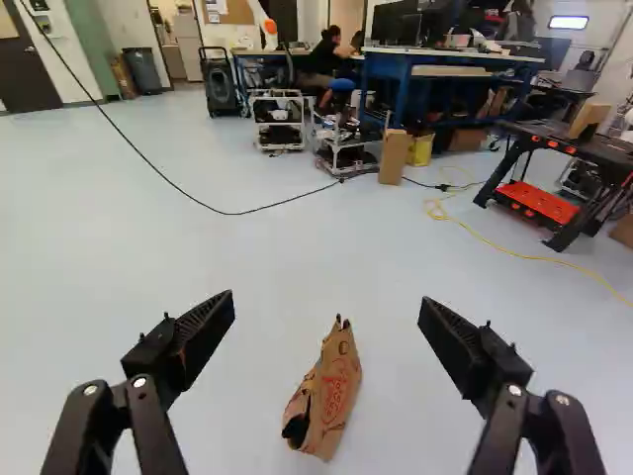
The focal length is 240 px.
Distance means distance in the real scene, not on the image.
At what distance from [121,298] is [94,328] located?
0.17 metres

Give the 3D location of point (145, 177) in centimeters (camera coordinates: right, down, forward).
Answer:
(-173.6, -68.1, 225.2)

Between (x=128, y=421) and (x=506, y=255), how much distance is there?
1.84 metres

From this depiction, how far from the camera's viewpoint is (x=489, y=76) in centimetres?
219.3

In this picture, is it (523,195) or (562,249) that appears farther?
(523,195)

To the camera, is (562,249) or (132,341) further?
(562,249)

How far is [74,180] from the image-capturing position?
85.96 inches

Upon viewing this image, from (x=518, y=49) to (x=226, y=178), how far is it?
310.9cm

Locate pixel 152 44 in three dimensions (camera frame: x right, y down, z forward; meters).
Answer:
(-3.734, -4.408, 4.922)

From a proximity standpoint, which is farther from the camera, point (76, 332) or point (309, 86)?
point (309, 86)

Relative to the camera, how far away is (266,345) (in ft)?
3.35

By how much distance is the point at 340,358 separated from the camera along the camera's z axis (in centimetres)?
74.0

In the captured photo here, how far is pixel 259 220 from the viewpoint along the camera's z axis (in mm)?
1732

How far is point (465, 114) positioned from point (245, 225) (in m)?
2.58

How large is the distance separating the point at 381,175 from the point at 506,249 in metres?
1.14

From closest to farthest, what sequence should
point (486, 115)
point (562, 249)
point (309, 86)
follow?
point (562, 249) → point (486, 115) → point (309, 86)

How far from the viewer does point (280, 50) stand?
10.125 ft

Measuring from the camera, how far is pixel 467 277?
1.32 m

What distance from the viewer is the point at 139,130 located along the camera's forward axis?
134.92 inches

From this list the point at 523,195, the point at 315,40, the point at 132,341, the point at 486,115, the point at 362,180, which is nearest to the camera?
the point at 132,341

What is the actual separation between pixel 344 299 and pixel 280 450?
2.125 feet

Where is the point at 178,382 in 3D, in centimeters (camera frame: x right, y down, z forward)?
(-7.3, 6.7, 11.5)

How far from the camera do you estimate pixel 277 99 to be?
2232 millimetres
